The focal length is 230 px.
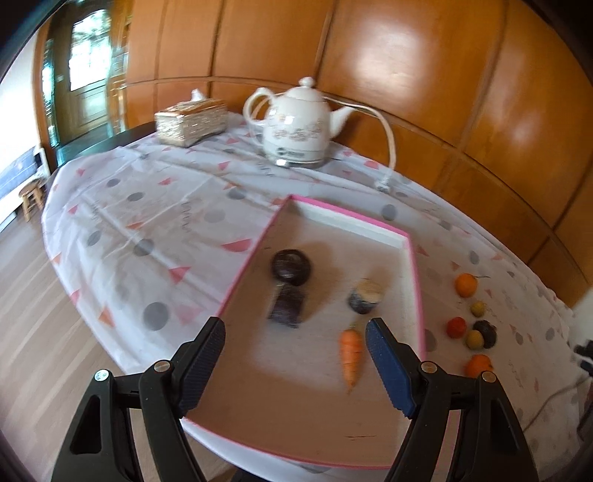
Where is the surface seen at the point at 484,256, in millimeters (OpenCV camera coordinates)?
(419, -3, 373)

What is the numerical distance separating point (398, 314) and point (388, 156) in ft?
1.388

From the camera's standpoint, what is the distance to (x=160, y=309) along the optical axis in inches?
7.80

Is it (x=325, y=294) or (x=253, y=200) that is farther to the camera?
(x=253, y=200)

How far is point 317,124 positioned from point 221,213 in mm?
268

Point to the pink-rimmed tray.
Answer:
(417, 274)

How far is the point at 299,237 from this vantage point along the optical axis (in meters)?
0.304

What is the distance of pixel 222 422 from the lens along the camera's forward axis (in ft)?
0.458

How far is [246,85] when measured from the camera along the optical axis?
21.38 inches

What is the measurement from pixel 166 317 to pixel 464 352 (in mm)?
363

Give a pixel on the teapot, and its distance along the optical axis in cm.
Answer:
[297, 122], 39.5 cm

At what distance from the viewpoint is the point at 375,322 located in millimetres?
104

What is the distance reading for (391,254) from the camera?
0.314 metres

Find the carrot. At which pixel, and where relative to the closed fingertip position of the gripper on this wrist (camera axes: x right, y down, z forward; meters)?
(351, 354), offset (0.051, 0.052, 0.055)

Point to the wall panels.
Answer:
(408, 56)

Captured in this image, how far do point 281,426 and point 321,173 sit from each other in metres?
0.417

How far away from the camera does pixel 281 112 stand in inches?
15.50

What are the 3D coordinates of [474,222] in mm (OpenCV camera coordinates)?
(466, -91, 451)

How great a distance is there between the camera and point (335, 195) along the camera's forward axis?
0.386 metres

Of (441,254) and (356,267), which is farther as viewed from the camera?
(441,254)

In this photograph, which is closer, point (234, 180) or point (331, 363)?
point (331, 363)
